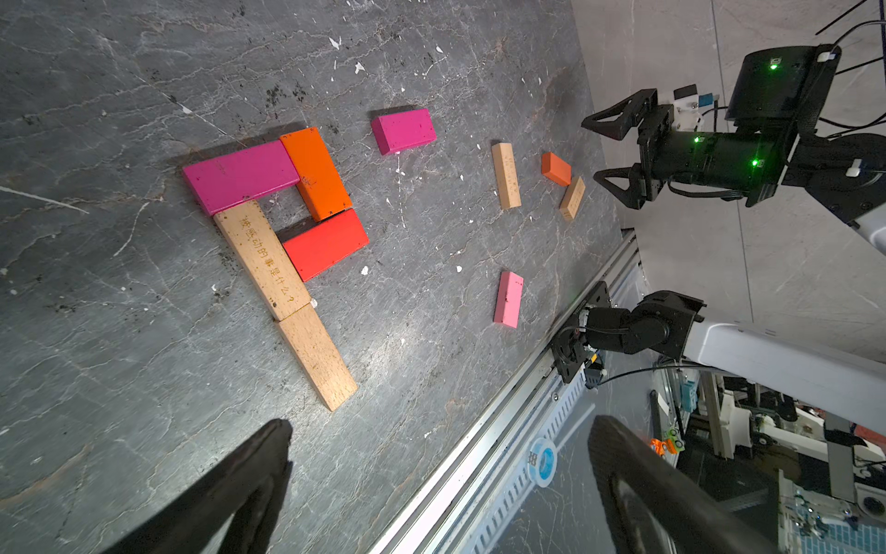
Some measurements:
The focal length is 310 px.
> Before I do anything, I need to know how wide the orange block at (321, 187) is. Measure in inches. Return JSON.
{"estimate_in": 1.1}
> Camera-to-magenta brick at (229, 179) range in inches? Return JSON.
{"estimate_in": 7.6}
